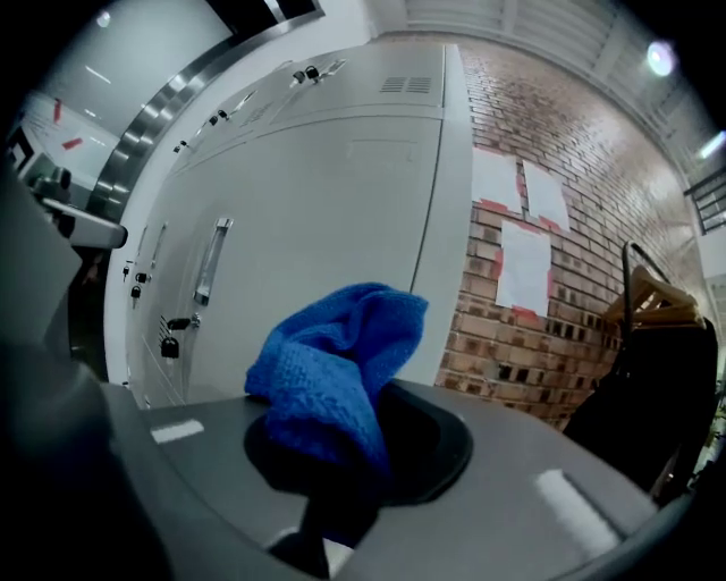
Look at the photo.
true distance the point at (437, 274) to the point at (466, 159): 109 mm
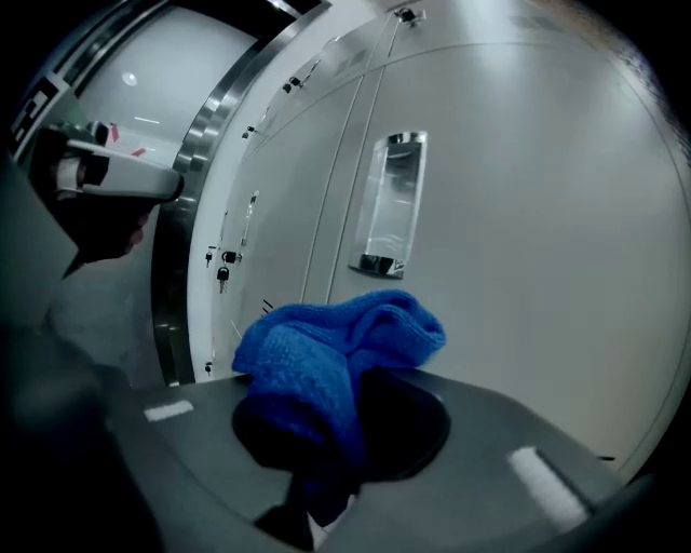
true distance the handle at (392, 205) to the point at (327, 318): 81 mm
